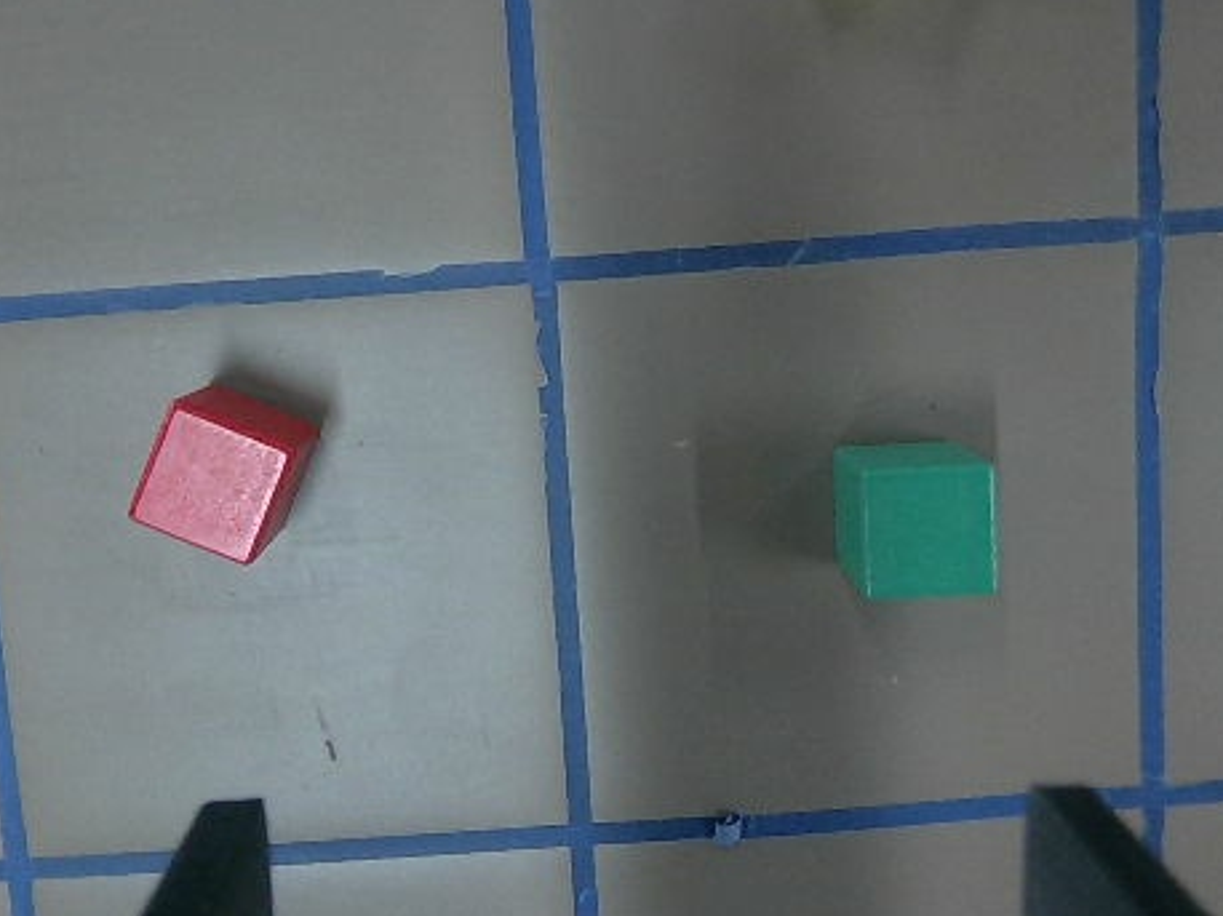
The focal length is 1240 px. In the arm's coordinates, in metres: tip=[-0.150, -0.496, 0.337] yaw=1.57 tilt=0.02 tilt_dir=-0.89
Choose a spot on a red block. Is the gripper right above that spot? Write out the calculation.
Red block: pixel (228, 463)
Where the gripper would land: (587, 416)
Error right in the picture ≈ -0.134 m
Error up in the picture ≈ -0.009 m
Picture right, in the arm's axes = (cos(yaw), sin(yaw)) = (cos(1.57), sin(1.57)) = (0.001, 1.000)
Picture up, in the arm's axes = (-sin(yaw), cos(yaw)) = (-1.000, 0.001)
Move = error right · picture right + error up · picture up = -0.134 · (0.001, 1.000) + (-0.009) · (-1.000, 0.001) = (0.009, -0.134) m
Goal = tip + move = (-0.150, -0.496) + (0.009, -0.134) = (-0.141, -0.630) m
Distance to move = √(0.009² + (-0.134)²) = 0.134 m
Lined up (within 0.02 m)? 0.134 ≥ 0.02, so no
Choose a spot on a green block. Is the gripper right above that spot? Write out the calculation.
Green block: pixel (917, 503)
Where the gripper would land: (587, 416)
Error right in the picture ≈ 0.121 m
Error up in the picture ≈ -0.028 m
Picture right, in the arm's axes = (cos(yaw), sin(yaw)) = (cos(1.57), sin(1.57)) = (0.001, 1.000)
Picture up, in the arm's axes = (-sin(yaw), cos(yaw)) = (-1.000, 0.001)
Move = error right · picture right + error up · picture up = 0.121 · (0.001, 1.000) + (-0.028) · (-1.000, 0.001) = (0.028, 0.121) m
Goal = tip + move = (-0.150, -0.496) + (0.028, 0.121) = (-0.122, -0.375) m
Distance to move = √(0.028² + 0.121²) = 0.124 m
Lined up (within 0.02 m)? 0.124 ≥ 0.02, so no
